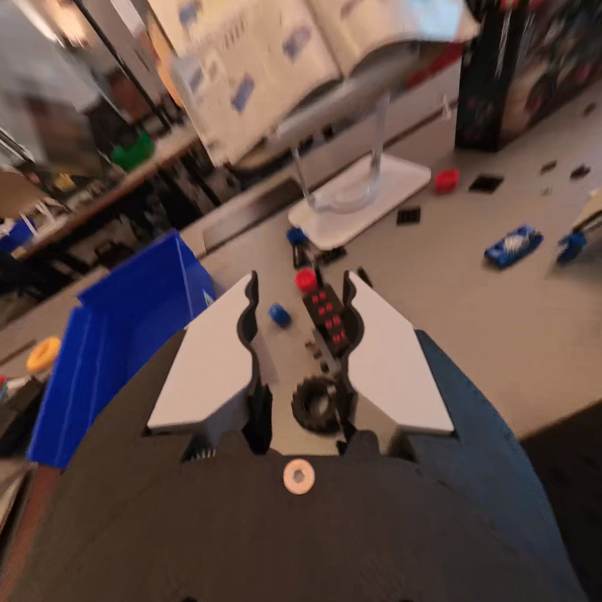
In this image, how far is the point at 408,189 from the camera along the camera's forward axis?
41.7 centimetres

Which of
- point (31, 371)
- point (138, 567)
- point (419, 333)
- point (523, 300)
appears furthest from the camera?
point (31, 371)

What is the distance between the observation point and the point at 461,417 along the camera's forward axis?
0.063 meters

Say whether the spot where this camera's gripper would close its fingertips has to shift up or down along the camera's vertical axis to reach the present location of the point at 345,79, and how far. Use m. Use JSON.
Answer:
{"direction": "up", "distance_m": 0.246}

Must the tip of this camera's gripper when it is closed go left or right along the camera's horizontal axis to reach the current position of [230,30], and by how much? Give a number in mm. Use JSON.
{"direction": "left", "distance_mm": 83}

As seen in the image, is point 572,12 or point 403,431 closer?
point 403,431

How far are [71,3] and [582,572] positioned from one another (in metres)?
6.332

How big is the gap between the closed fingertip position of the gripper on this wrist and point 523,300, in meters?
0.251

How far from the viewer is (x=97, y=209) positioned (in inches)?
58.47

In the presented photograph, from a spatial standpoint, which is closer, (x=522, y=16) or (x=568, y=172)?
(x=522, y=16)

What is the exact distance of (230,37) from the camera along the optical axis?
0.984 ft

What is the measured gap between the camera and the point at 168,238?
17.47 inches

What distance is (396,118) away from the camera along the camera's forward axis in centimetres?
57.3

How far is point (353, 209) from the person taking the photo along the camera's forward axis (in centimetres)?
43.7

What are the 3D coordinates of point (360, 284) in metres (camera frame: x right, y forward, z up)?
(0.028, 0.119, 0.008)

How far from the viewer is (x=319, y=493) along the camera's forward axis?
4.7cm

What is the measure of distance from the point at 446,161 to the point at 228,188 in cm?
256.7

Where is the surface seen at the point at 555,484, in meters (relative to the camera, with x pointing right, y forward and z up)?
(0.170, 0.169, -0.122)

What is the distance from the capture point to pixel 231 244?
1.765 feet

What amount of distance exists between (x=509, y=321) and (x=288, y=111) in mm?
337

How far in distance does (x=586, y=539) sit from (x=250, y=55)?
0.511 m

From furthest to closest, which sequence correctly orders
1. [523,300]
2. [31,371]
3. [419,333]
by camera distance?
[31,371]
[523,300]
[419,333]

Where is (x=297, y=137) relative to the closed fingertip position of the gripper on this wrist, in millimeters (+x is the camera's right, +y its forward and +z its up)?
(-4, 172, 194)

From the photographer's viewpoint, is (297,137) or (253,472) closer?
(253,472)

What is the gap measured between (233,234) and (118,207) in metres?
1.520

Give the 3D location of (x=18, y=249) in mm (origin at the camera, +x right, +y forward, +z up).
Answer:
(-1786, 1598, 328)

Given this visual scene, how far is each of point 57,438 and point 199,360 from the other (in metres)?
0.351
